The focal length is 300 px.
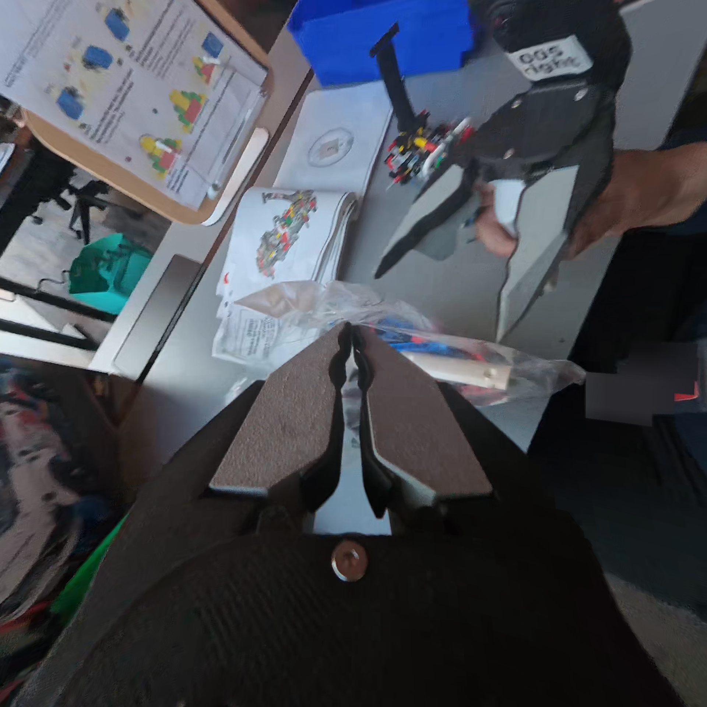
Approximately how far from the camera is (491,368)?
0.190 m

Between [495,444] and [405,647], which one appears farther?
[495,444]

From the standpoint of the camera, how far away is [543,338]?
1.053 feet

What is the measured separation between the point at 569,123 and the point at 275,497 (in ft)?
0.792

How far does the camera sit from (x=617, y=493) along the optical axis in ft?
1.184

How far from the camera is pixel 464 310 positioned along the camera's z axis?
14.20 inches

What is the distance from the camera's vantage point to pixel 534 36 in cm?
15.6

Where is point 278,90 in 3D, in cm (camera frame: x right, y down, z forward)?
(-15.9, -55.5, 62.5)

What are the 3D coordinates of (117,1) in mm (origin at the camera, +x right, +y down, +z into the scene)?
(-329, -492, 414)

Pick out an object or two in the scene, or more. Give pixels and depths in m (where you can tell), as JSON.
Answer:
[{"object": "blue plastic bin", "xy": [379, 31]}, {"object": "small multicoloured brick model", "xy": [417, 153], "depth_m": 0.414}]

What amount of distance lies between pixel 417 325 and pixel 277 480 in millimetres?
177

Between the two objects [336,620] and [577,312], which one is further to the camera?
[577,312]

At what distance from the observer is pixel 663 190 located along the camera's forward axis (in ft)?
0.696

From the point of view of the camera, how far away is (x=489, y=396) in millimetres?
216

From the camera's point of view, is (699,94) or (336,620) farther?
(699,94)

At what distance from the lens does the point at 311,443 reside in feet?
0.246

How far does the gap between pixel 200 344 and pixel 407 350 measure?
43.2 centimetres

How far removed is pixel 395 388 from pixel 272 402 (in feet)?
0.123
